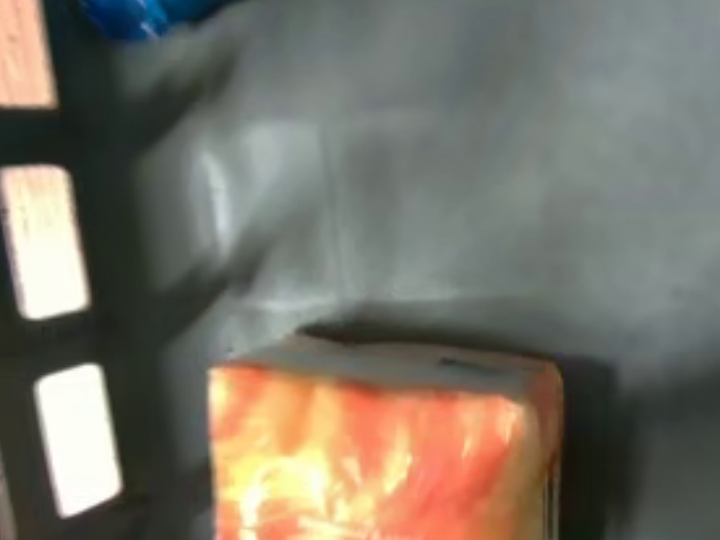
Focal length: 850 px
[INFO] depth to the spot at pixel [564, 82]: 13.1 cm
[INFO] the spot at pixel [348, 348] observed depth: 14.5 cm
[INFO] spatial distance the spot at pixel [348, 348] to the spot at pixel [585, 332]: 4.0 cm
